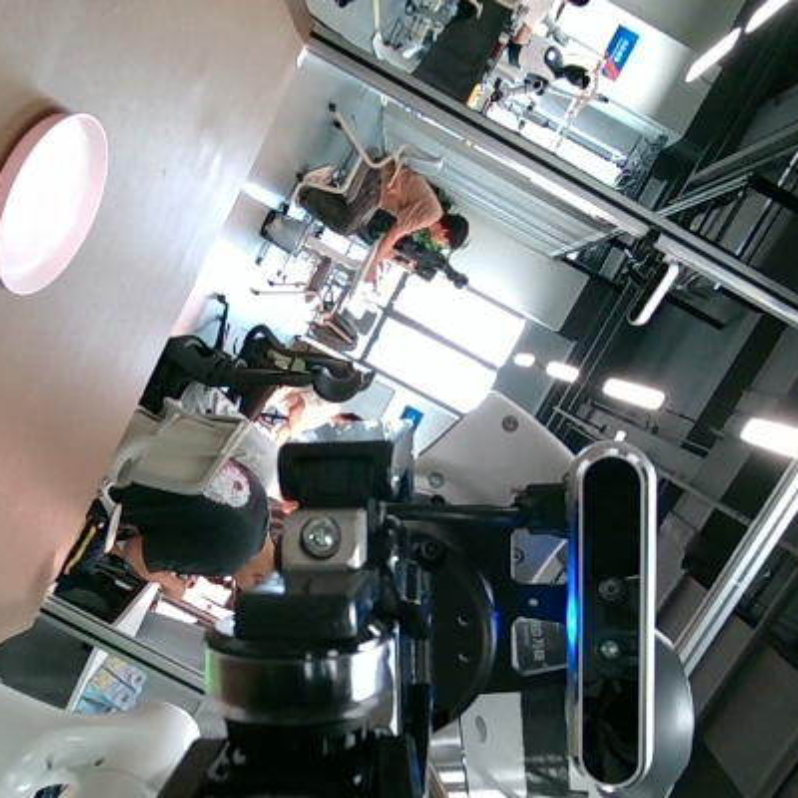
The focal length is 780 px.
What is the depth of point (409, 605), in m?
0.21
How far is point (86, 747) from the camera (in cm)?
87.0
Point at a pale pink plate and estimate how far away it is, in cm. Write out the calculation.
Pixel: (46, 198)
Edge pixels: (4, 282), (87, 116)
Size in pixels = √((87 - 4)² + (282 - 116)²) = 186 px
Real size ≈ 17.2 cm
Distance = focal length · real size / size in pixels = 780 · 17.2 / 186 = 72.1 cm
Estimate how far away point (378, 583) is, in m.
0.19
